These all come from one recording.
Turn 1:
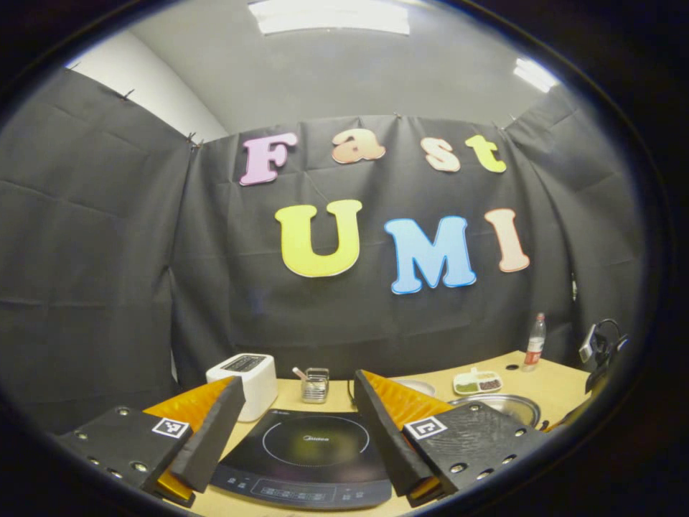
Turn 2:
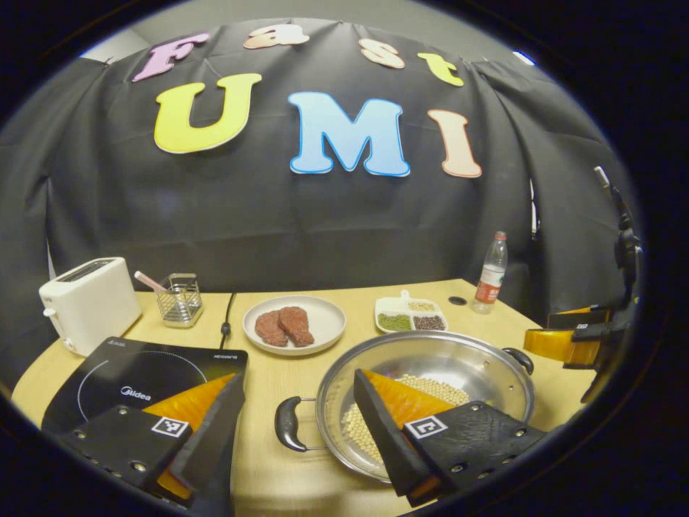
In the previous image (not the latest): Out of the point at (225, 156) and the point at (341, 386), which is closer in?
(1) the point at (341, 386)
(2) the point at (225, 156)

1

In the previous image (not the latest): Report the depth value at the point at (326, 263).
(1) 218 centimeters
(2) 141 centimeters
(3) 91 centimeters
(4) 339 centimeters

3

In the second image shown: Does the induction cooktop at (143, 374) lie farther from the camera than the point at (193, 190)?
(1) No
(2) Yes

1

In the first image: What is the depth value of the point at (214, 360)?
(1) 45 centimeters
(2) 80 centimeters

2

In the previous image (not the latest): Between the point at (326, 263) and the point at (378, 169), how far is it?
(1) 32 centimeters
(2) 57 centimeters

2

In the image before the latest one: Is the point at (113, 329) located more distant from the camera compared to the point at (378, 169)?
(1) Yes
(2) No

2

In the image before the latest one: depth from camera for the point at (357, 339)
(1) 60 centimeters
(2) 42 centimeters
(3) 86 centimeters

3

